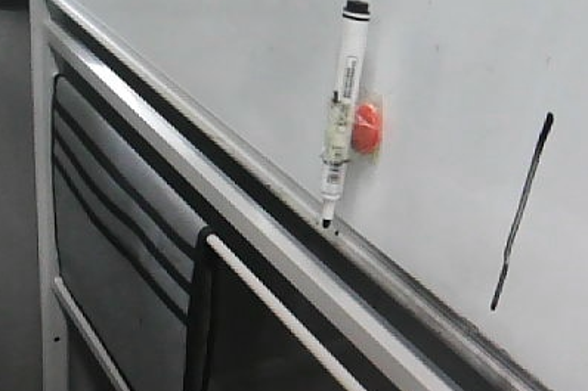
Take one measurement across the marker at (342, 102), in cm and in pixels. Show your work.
Actual span ~ 13.8 cm
Edges: (324, 228), (358, 0)
Span in the image = sqrt((358 - 324)**2 + (228 - 0)**2) = 231 px
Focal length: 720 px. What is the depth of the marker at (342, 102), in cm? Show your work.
Depth = focal length * actual span / span in the image = 720 * 13.8 / 231 = 43.0 cm
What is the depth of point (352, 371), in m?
0.504
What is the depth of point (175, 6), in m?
0.611
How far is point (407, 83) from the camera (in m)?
0.401
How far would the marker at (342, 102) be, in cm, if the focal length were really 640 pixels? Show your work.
Depth = focal length * actual span / span in the image = 640 * 13.8 / 231 = 38.2 cm
